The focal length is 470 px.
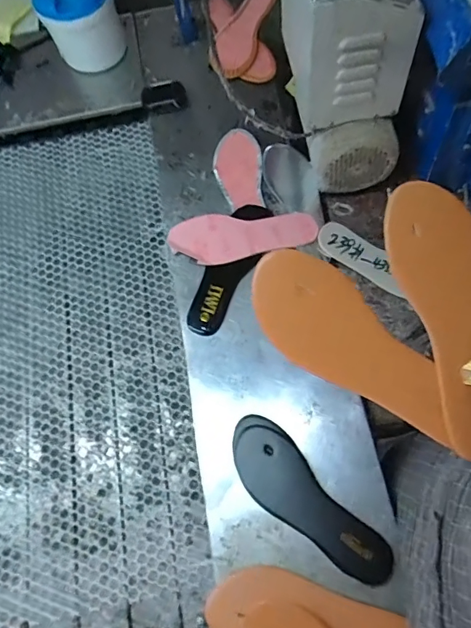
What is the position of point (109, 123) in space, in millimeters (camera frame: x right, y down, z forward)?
(-243, -373, 918)

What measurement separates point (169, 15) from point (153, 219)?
45.3 centimetres

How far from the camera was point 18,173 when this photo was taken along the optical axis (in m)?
0.90

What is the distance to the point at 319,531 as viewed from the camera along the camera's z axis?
0.60 metres

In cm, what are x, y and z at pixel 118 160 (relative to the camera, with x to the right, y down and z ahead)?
(-22.0, -29.3, 89.7)

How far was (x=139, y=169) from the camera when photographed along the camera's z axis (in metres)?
0.88

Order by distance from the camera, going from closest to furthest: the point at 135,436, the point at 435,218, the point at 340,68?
the point at 435,218
the point at 340,68
the point at 135,436

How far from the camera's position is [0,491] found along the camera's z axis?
71.4cm

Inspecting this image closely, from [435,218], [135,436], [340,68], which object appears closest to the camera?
[435,218]

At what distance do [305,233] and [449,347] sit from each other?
42.8 cm

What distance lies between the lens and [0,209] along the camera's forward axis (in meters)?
0.88

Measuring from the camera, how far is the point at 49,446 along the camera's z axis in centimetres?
72.7

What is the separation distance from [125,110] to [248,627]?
0.84 m

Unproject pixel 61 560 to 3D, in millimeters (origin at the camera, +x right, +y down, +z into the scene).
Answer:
(-234, 333, 672)

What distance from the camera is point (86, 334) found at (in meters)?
0.78

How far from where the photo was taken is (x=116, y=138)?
2.990ft

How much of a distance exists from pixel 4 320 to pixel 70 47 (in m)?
0.53

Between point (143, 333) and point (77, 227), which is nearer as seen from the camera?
point (143, 333)

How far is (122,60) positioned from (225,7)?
0.751 ft

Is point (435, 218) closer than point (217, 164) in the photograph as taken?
Yes

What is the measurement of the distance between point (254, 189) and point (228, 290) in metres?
0.19

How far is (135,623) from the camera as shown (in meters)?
0.63
